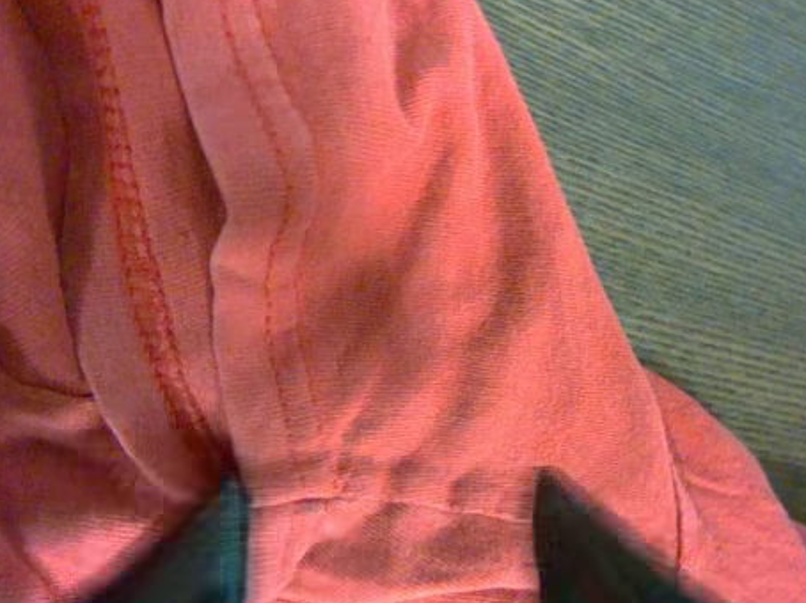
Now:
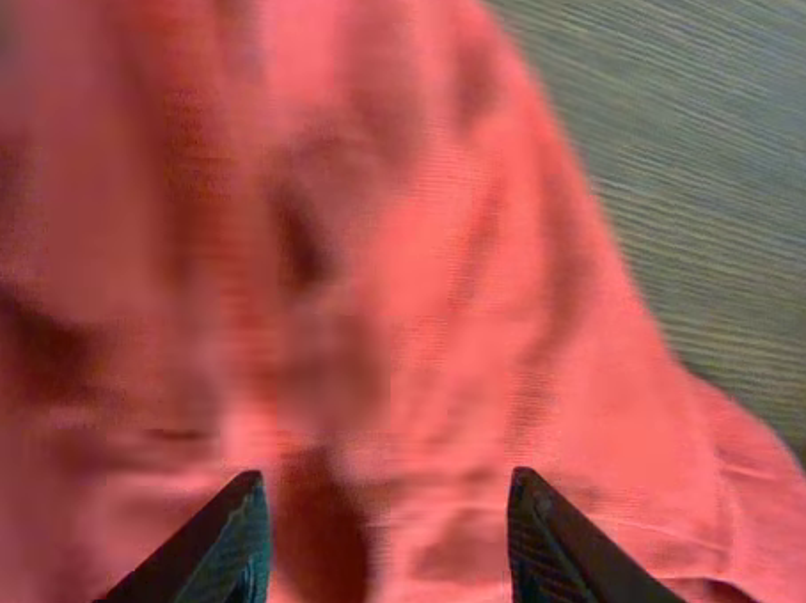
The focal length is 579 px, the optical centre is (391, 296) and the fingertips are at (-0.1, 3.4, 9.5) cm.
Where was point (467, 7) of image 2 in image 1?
out of view
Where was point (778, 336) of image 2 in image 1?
[759, 342]
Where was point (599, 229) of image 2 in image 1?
[560, 204]
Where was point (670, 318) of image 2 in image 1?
[641, 313]
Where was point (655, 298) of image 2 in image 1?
[625, 291]
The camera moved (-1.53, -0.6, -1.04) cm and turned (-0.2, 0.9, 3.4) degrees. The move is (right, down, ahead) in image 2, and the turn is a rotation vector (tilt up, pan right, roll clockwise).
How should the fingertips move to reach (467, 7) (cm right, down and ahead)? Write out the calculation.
In image 1: out of view, so can't triangulate
Depth: about 13.0 cm
Right of the camera = (x - centre x) * depth / focal length = (467 - 391) * 13.0 / 579 = 1.7 cm
Down from the camera = (y - centre y) * depth / focal length = (7 - 296) * 13.0 / 579 = -6.5 cm
Offset = (right, down, depth) - fingertips = (1.7, -6.5, 13.0) - (-0.1, 3.4, 9.5) = (1.8, -9.9, 3.5) cm
Would the fingertips close on that exact spot? no
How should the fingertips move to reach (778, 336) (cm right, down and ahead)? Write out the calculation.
In image 1: (759, 342)
Lens distortion: small
With the camera's turn undone = (759, 342) rotated by (0.2, -0.9, -3.4) degrees = (748, 318)
Parallax in x = 748 - 778 = -30 px
Pixels from centre = 748 - 391 = 357 px
Depth = (focal length * move right - pixels from centre * move ahead) / parallax = (579 * (-1.53) - 357 * (-1.04)) / (-30) = (-885.87 - (-371.28)) / (-30) = -514.59 / (-30) = 17.2 cm
Right of the camera = (x - centre x) * depth / focal length = (778 - 391) * 17.2 / 579 = 11.5 cm
Down from the camera = (y - centre y) * depth / focal length = (336 - 296) * 17.2 / 579 = 1.2 cm
Offset = (right, down, depth) - fingertips = (11.5, 1.2, 17.2) - (-0.1, 3.4, 9.5) = (11.6, -2.2, 7.7) cm
Would the fingertips close on that exact spot? no
